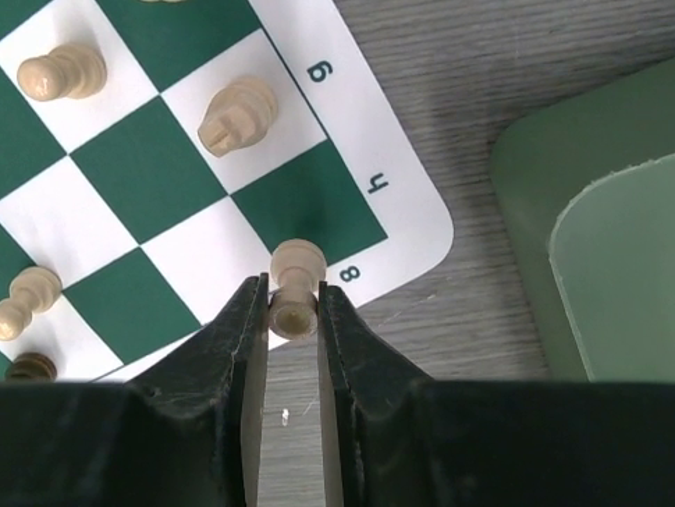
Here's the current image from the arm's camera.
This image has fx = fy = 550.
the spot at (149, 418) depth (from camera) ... 4.1 cm
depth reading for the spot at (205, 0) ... 14.6 cm
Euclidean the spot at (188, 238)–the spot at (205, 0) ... 7.4 cm
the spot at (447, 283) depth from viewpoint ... 18.7 cm
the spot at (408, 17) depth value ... 14.9 cm
